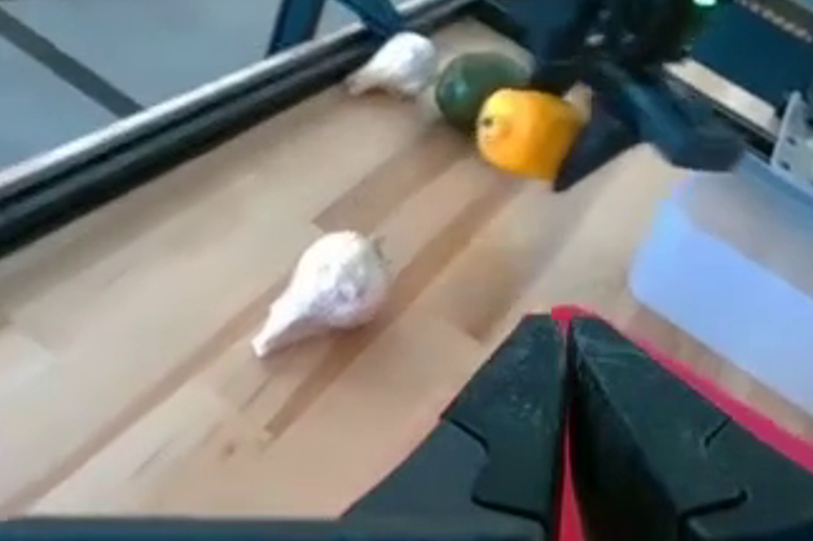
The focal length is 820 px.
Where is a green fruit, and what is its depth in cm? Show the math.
Position in the image: (482, 71)
Opposite edges: (442, 114), (506, 56)
Size in the image = √((506 − 442)² + (114 − 56)²) = 86 px
Actual size ≈ 6.0 cm
Depth = focal length × actual size ÷ size in the image = 820 × 6.0 ÷ 86 = 57.2 cm
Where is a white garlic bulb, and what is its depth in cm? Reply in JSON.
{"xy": [398, 71], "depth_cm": 54.4}
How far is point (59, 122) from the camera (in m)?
1.687
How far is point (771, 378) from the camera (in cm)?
46.9
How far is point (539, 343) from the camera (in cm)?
9.3
